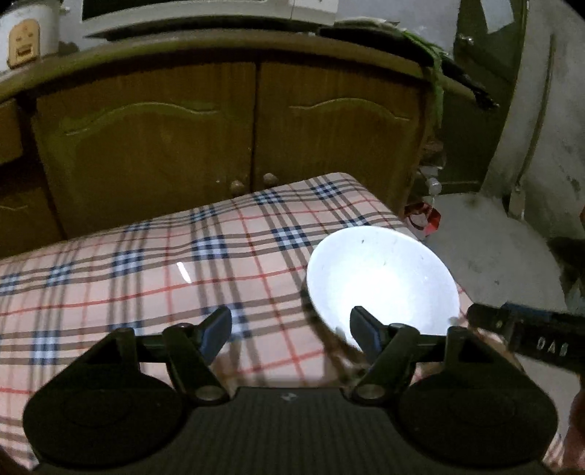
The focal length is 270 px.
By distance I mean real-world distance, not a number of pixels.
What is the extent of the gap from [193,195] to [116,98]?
21.4 cm

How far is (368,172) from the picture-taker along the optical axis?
53.0cm

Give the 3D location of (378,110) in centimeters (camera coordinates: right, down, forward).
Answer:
(16.0, -25.8, 44.1)

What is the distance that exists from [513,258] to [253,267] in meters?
1.539

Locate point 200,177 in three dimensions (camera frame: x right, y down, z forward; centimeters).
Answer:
(-15.0, -11.9, 42.1)

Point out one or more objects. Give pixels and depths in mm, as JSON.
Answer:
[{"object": "brown wooden cabinet doors", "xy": [154, 146], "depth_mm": 361}, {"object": "wide shallow white ceramic bowl", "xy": [380, 283], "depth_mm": 281}]

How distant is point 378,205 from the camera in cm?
40.8

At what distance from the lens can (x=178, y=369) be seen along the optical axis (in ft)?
0.228

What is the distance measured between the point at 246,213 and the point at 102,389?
325mm

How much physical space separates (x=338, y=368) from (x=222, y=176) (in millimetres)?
348

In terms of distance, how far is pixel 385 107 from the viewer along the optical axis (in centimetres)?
44.0

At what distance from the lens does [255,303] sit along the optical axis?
0.856 feet

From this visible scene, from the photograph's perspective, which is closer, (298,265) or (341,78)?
(298,265)

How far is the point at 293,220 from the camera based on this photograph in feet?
1.195

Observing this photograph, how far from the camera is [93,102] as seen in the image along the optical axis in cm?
27.7

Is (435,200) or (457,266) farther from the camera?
(435,200)

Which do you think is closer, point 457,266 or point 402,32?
point 402,32

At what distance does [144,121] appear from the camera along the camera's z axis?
0.330 m
